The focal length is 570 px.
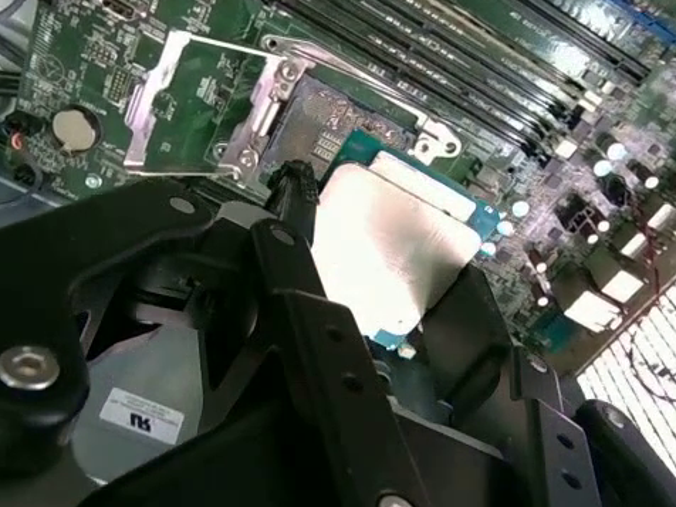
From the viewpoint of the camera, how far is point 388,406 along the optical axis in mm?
78

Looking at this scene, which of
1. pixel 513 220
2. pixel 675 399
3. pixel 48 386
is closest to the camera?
pixel 48 386

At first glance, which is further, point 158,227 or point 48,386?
point 158,227

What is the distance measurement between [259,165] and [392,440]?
21.9 cm

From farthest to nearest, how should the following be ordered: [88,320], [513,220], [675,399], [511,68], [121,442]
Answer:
[513,220] > [511,68] > [675,399] > [121,442] > [88,320]

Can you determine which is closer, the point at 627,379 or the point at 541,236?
the point at 627,379

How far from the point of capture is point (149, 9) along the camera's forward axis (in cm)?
24.6

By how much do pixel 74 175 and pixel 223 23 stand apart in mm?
110

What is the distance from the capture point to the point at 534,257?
295mm

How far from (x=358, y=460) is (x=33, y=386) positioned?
0.038m

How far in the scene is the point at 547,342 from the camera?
1.047 ft

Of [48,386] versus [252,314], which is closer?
[48,386]

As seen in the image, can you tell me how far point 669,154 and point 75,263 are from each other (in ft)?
0.899

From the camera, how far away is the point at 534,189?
279 mm

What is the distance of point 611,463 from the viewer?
0.105m

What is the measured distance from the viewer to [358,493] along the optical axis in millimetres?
62

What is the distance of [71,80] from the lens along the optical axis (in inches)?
10.36

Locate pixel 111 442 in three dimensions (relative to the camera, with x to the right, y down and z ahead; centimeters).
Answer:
(-8.2, 6.8, 19.9)

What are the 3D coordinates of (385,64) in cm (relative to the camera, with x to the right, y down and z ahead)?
(2.1, -8.3, 25.1)

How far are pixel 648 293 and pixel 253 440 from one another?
0.837ft

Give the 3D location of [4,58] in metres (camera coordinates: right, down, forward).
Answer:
(-0.162, -0.094, 0.275)

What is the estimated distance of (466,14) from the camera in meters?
0.240

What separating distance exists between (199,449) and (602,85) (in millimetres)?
249
